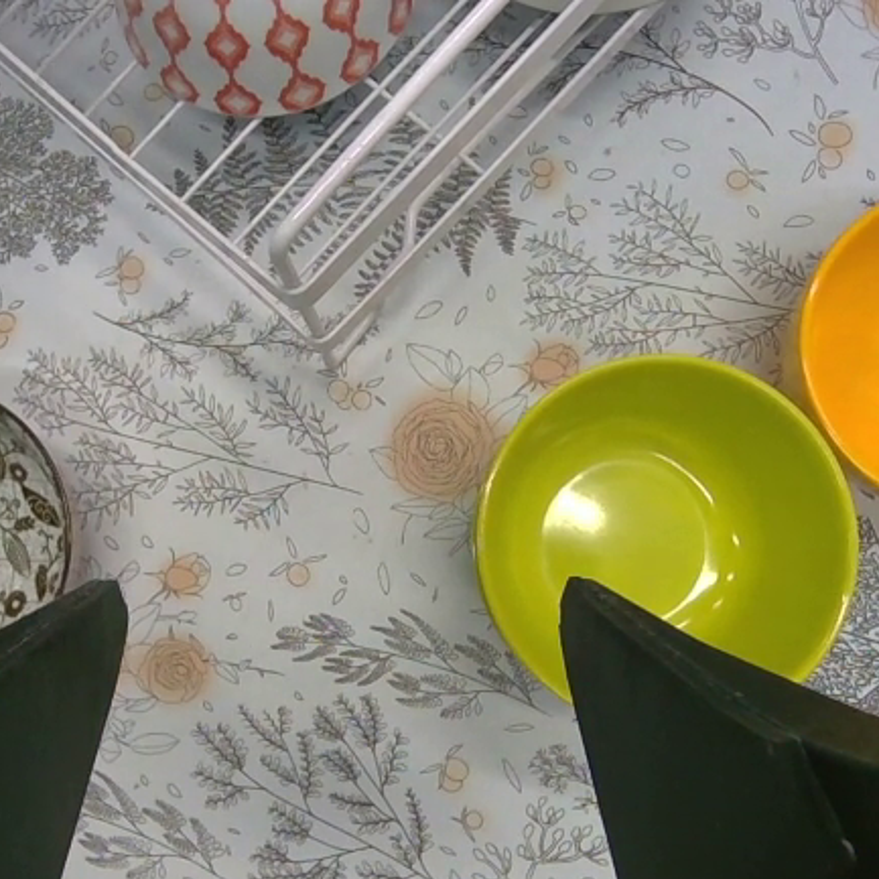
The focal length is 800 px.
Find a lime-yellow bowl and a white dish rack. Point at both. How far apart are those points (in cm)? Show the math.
Lime-yellow bowl: at (664, 478), depth ≈ 28.0 cm
White dish rack: at (277, 183), depth ≈ 33.9 cm
Difference in the image plane ≈ 19.0 cm
Depth difference = 33.9 − 28.0 = 5.9 cm
Straight-line distance = √(difference in the image plane² + depth difference²) = √(19.0² + 5.9²) = 19.9 cm
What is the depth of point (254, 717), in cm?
32.2
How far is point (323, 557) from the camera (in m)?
0.324
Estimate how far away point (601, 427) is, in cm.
27.3
